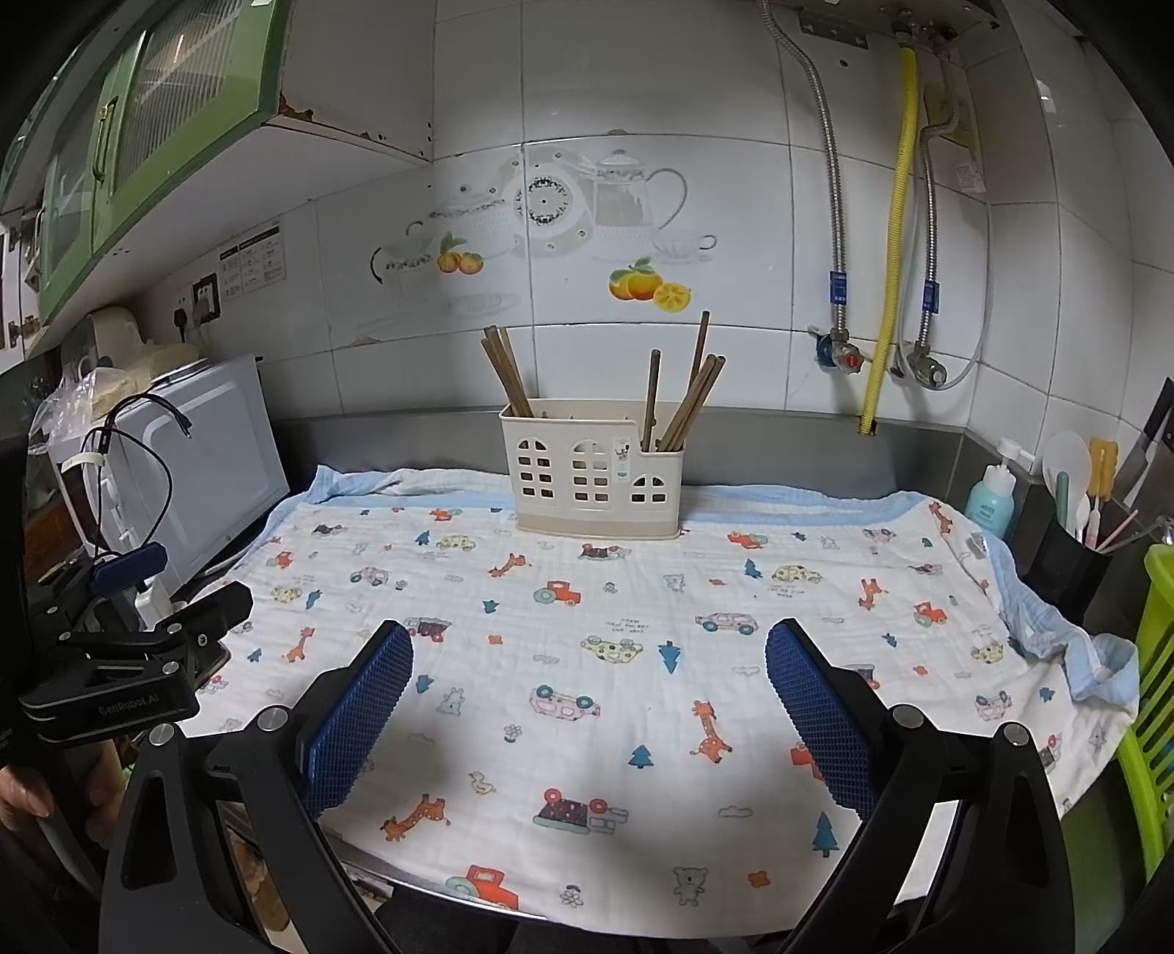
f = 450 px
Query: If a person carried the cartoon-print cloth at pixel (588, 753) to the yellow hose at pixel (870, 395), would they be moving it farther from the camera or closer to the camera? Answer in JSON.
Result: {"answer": "farther"}
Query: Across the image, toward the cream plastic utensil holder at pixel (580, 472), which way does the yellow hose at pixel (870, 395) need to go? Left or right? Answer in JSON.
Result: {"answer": "left"}
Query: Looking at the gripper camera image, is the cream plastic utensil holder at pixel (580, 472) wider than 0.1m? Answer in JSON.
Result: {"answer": true}
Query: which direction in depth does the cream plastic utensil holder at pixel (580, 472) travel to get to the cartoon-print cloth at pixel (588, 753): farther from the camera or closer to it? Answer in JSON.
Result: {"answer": "closer"}
